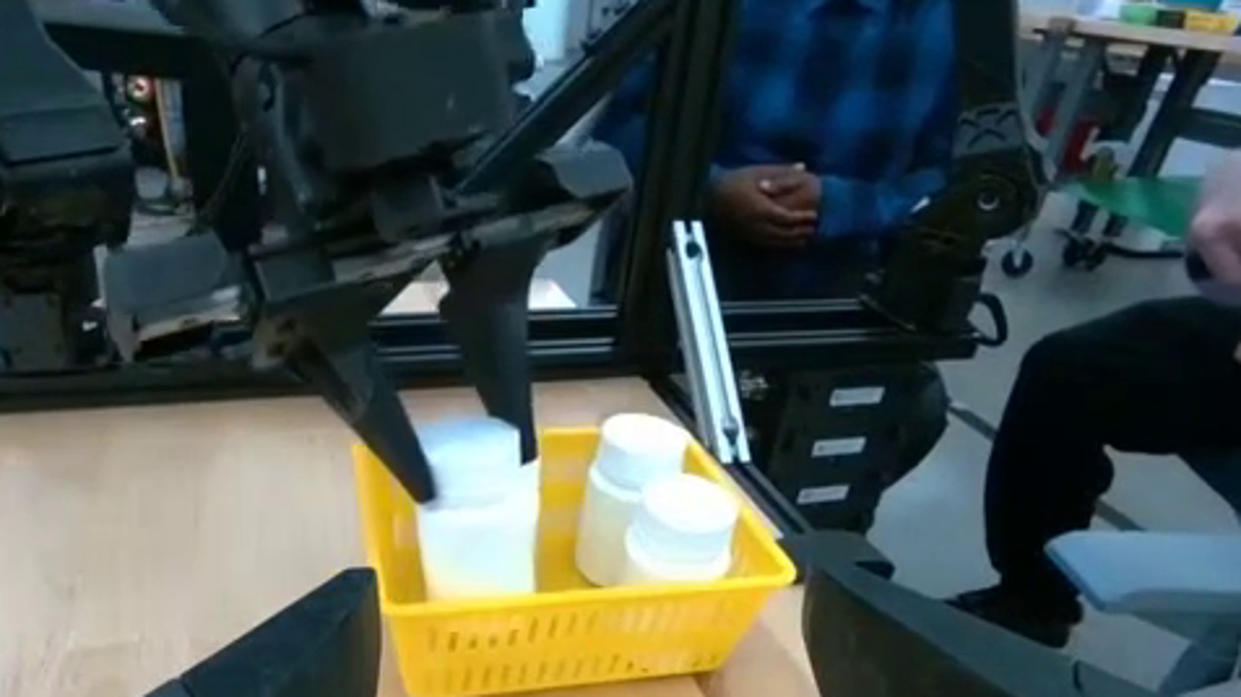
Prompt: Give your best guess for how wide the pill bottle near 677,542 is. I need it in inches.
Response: 1.5 in.

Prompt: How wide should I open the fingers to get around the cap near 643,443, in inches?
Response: 1.4 in.

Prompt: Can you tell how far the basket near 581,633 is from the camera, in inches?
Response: 12.0 in.

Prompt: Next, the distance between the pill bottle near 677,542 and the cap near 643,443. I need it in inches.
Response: 2.3 in.

